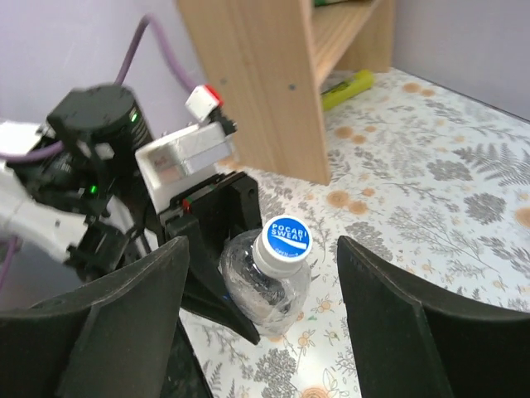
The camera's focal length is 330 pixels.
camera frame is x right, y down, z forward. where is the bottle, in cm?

(0.1, 4.1, 19.2)

